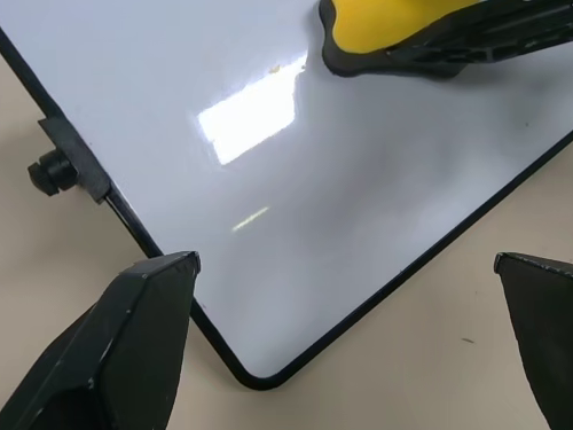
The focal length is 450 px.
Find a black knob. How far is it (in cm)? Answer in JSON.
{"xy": [52, 169], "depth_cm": 13.6}
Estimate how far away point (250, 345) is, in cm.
16.0
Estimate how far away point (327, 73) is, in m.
0.184
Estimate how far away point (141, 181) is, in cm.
15.3
